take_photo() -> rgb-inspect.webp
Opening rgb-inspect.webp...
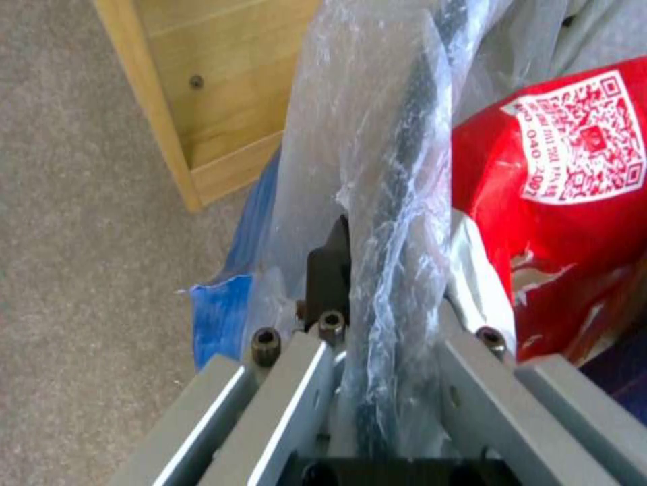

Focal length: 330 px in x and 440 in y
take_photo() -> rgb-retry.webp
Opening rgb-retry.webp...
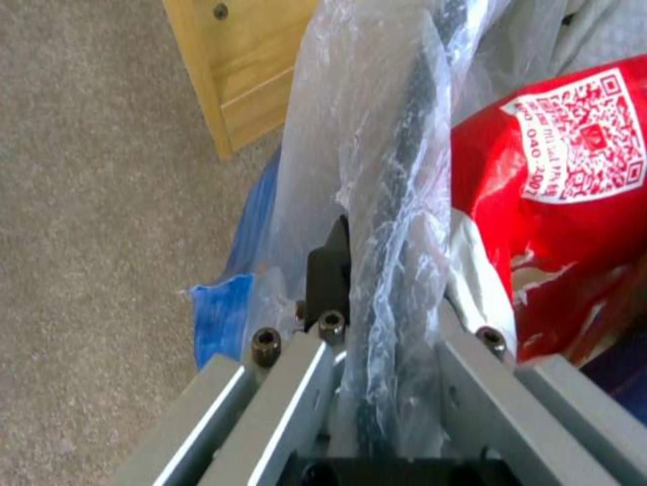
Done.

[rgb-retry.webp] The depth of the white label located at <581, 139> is 11 centimetres.
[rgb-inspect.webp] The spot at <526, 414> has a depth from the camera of 7 centimetres.
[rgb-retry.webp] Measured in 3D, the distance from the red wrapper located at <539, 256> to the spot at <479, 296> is 4 centimetres.
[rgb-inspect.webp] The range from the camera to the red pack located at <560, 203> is 11 centimetres.
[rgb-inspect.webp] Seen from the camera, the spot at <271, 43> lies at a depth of 38 centimetres.
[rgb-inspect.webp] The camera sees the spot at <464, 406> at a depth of 8 centimetres.
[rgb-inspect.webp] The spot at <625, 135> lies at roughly 11 centimetres from the camera.
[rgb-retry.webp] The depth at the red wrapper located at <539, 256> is 12 centimetres.
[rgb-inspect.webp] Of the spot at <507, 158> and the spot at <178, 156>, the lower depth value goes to the spot at <507, 158>.
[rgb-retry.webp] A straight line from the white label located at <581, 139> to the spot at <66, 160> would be 45 centimetres long.
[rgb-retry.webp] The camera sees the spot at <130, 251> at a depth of 36 centimetres.
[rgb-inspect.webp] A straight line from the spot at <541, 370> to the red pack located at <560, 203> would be 6 centimetres long.
